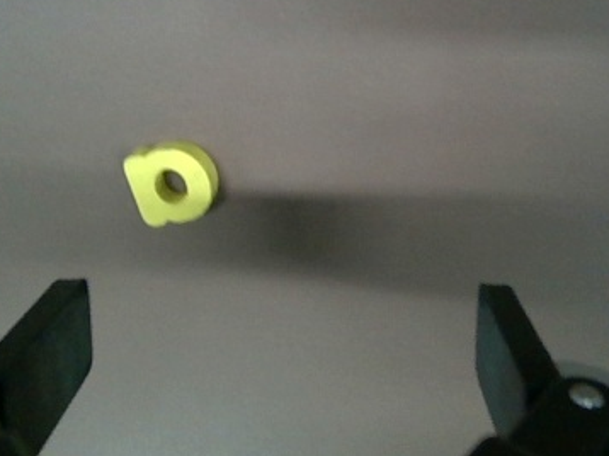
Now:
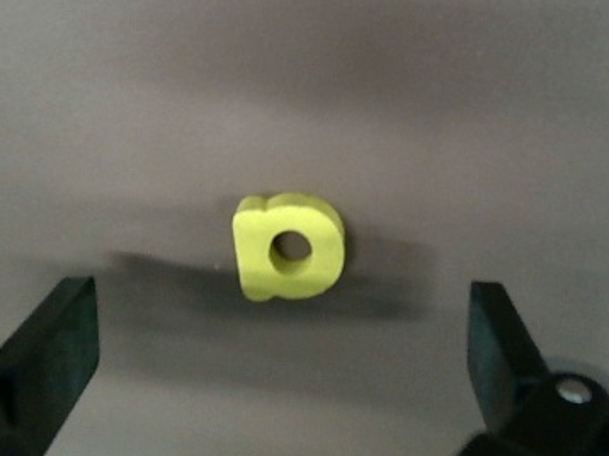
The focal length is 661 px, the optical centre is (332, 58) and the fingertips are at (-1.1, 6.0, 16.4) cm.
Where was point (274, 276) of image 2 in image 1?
[163, 205]
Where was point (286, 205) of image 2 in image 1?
[162, 149]
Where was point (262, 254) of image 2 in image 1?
[150, 189]
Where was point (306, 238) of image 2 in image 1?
[180, 175]
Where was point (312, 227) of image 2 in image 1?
[183, 165]
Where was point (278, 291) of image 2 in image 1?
[169, 217]
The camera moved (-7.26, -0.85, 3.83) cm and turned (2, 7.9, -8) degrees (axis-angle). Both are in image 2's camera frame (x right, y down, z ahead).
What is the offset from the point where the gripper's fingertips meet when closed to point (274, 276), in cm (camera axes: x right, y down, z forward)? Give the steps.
Match in image 1: (163, 205)
Lens distortion: small
Without the rotation = (163, 205) rotated by (-2, -7.9, 8) degrees = (38, 204)
Disparity in x = 38 - 274 = -236 px
Pixels from centre = 38 - 332 = -294 px
Depth = (focal length * move right - pixels from centre * move ahead) / disparity = (661 * (-7.26) - (-294) * 3.83) / (-236) = (-4798.86 - (-1126.02)) / (-236) = -3672.84 / (-236) = 15.6 cm
Right of the camera = (x - centre x) * depth / focal length = (274 - 332) * 15.6 / 661 = -1.4 cm
Down from the camera = (y - centre y) * depth / focal length = (276 - 58) * 15.6 / 661 = 5.1 cm
Offset = (right, down, depth) - fingertips = (-1.4, 5.1, 15.6) - (-1.1, 6.0, 16.4) = (-0.3, -0.9, -0.8) cm
Between the fingers? yes
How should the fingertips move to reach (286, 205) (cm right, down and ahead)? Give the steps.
Match in image 1: (162, 149)
Lens distortion: small
Without the rotation = (162, 149) rotated by (-2, -7.9, 8) degrees = (46, 145)
Disparity in x = 46 - 286 = -240 px
Pixels from centre = 46 - 332 = -286 px
Depth = (focal length * move right - pixels from centre * move ahead) / disparity = (661 * (-7.26) - (-286) * 3.83) / (-240) = (-4798.86 - (-1095.38)) / (-240) = -3703.48 / (-240) = 15.4 cm
Right of the camera = (x - centre x) * depth / focal length = (286 - 332) * 15.4 / 661 = -1.1 cm
Down from the camera = (y - centre y) * depth / focal length = (205 - 58) * 15.4 / 661 = 3.4 cm
Offset = (right, down, depth) - fingertips = (-1.1, 3.4, 15.4) - (-1.1, 6.0, 16.4) = (0.0, -2.6, -1.0) cm
Between the fingers? no
